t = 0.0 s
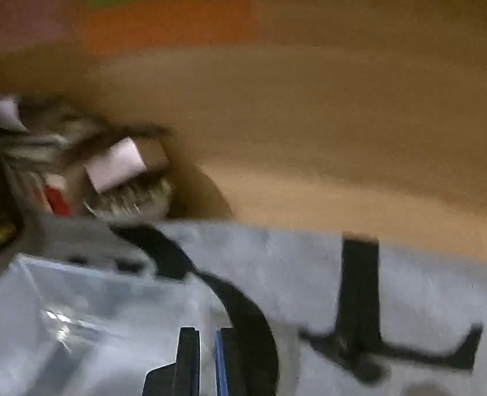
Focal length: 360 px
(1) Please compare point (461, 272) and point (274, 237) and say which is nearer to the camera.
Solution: point (461, 272)
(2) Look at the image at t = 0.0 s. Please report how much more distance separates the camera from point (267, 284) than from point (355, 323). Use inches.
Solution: 1.7 inches
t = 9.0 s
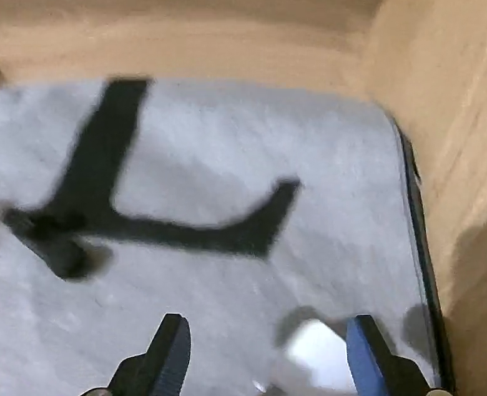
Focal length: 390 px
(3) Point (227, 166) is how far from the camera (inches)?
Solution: 8.9 inches
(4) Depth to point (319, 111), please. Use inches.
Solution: 9.4 inches
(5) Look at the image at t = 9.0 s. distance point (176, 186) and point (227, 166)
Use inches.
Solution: 1.2 inches
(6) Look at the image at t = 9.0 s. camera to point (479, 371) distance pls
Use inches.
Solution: 5.1 inches
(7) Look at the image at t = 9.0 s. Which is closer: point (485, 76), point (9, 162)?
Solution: point (485, 76)
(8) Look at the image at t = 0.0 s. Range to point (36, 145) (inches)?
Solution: 13.6 inches
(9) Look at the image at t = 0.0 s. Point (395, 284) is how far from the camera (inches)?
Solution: 12.1 inches
